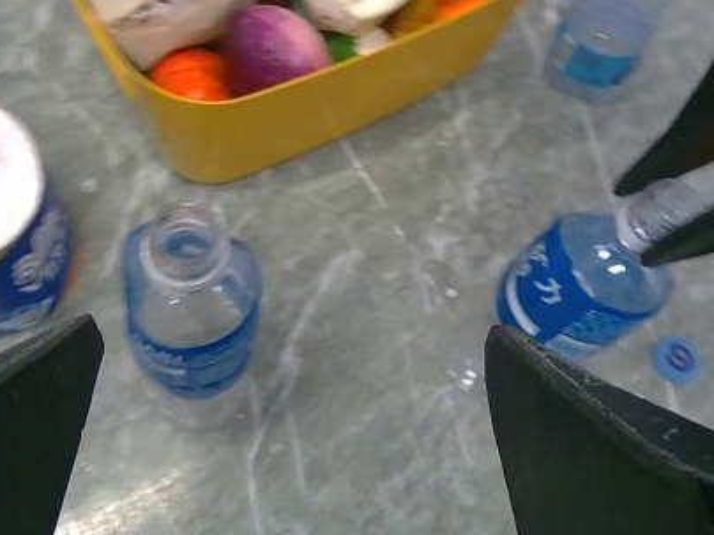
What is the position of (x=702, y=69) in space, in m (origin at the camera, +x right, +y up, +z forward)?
(0.297, 0.171, 0.608)

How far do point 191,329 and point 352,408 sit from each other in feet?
0.63

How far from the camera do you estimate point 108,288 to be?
1.436ft

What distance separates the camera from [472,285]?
485 mm

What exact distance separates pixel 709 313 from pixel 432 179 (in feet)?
0.72

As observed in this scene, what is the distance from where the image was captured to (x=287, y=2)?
16.89 inches

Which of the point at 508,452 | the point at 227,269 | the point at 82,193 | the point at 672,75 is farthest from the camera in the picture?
the point at 672,75

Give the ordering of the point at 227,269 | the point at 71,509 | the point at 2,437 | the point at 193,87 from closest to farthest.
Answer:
the point at 2,437, the point at 227,269, the point at 71,509, the point at 193,87

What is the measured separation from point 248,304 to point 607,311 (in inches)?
6.07

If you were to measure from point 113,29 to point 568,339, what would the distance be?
304 millimetres

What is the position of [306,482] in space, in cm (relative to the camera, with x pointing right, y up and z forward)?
(-3.0, -12.9, 41.4)

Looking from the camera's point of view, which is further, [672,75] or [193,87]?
[672,75]

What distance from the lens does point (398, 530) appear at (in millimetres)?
413

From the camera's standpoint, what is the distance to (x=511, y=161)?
533 mm

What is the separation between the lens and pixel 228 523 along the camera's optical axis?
0.40 metres

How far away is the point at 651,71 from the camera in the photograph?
59.6cm

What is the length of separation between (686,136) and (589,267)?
7.2 centimetres

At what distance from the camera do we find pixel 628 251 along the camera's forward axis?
0.969ft

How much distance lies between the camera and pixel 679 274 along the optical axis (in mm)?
519

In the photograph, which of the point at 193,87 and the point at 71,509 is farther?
the point at 193,87

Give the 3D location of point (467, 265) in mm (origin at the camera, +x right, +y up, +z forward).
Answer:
(77, 1, 490)

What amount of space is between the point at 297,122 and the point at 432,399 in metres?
0.20

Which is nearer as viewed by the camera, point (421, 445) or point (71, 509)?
point (71, 509)
